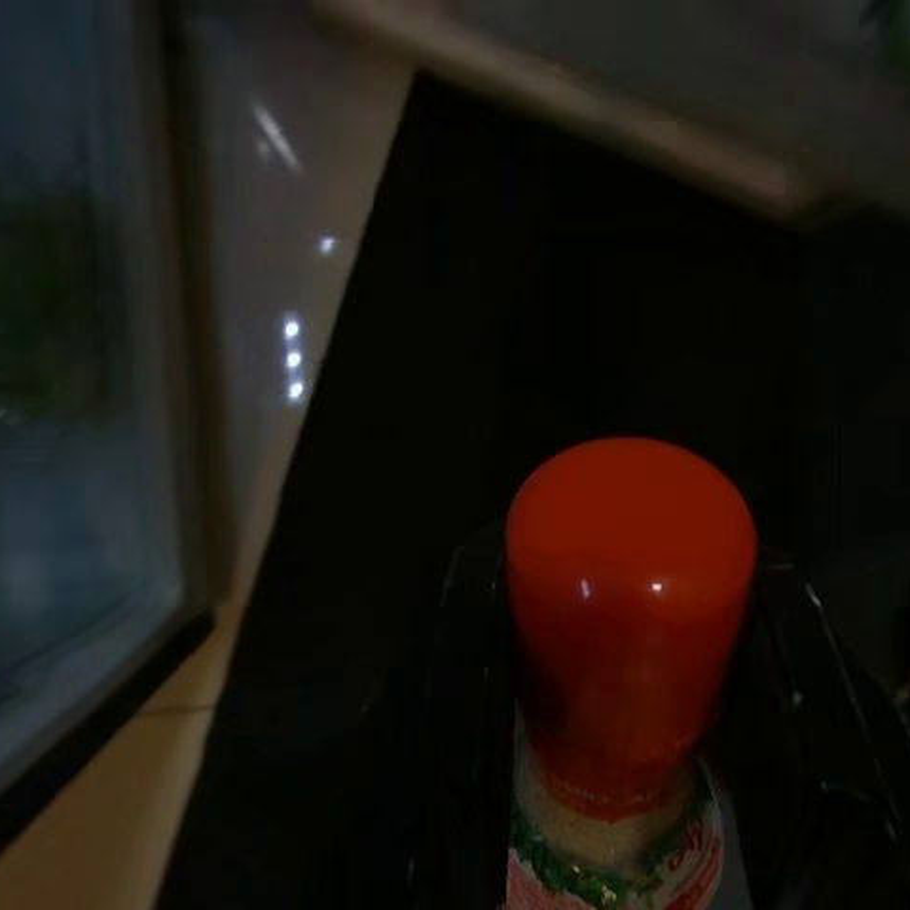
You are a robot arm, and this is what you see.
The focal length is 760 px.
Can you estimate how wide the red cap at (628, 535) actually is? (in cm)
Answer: 2.1
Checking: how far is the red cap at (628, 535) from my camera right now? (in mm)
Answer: 71
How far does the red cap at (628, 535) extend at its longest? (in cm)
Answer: 4.4
